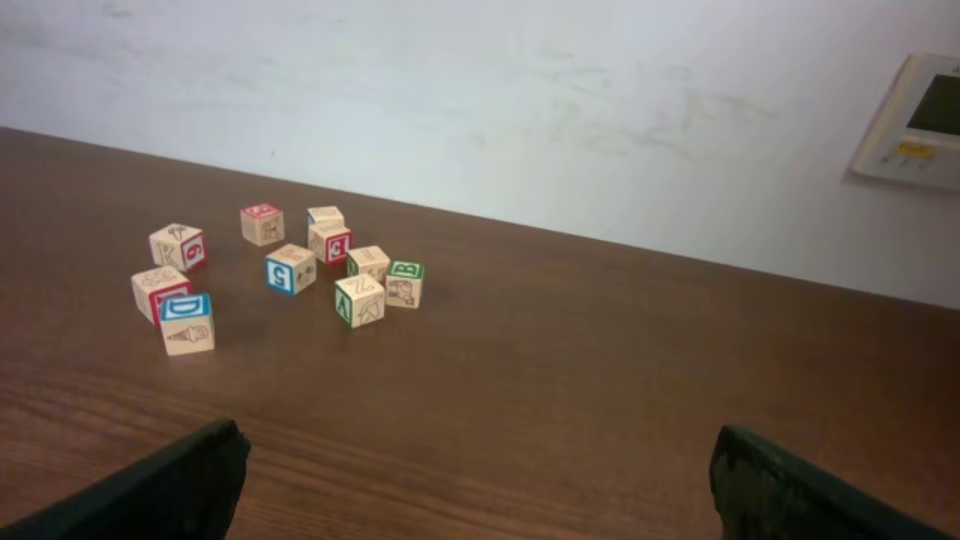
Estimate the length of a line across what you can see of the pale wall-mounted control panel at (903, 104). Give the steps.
True size ≈ 12.4 cm
Edge pixels: (903, 63), (903, 182)
Apparent size = 182 - 63 = 119 px
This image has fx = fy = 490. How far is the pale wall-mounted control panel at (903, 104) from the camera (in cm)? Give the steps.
Distance = focal length * true size / apparent size = 490 * 12.4 / 119 = 51.1 cm
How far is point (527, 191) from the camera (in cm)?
61.0
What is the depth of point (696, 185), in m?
0.57
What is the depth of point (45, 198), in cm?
51.3
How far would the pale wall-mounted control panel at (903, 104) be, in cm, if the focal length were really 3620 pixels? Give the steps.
Distance = focal length * true size / apparent size = 3620 * 12.4 / 119 = 377.2 cm
